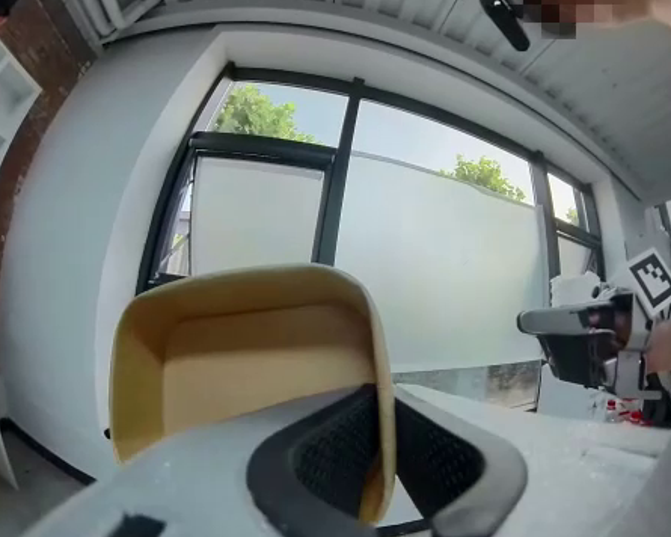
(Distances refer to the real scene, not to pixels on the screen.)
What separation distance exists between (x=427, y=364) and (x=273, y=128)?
5.715ft

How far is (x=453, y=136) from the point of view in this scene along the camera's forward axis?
4.664ft

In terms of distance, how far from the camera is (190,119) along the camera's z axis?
1.143 meters

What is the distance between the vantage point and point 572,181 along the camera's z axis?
4.869 ft

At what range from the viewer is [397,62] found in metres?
1.121

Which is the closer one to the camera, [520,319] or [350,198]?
[520,319]

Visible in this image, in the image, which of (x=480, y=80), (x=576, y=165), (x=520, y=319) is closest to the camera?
(x=520, y=319)

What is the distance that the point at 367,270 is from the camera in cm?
121.4

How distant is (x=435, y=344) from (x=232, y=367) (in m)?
1.264

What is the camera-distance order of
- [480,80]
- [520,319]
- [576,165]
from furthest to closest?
[576,165] → [480,80] → [520,319]

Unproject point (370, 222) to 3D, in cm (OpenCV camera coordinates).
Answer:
(19.1, -26.1, 125.7)

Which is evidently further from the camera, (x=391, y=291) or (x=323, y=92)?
(x=323, y=92)

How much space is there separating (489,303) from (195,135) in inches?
82.04

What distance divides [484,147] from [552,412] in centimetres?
188.2

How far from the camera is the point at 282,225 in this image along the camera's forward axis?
51.17 inches

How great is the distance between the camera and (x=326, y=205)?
1148 mm

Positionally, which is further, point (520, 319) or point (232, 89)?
point (232, 89)

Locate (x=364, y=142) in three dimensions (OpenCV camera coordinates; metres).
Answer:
(0.161, -0.804, 1.337)

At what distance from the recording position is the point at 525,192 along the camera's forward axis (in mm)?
1420

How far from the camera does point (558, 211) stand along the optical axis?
145.0 centimetres

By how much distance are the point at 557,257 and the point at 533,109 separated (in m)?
1.201

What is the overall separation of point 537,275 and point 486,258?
1.778ft

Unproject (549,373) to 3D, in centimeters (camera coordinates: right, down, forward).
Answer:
(104.8, 53.7, 76.4)
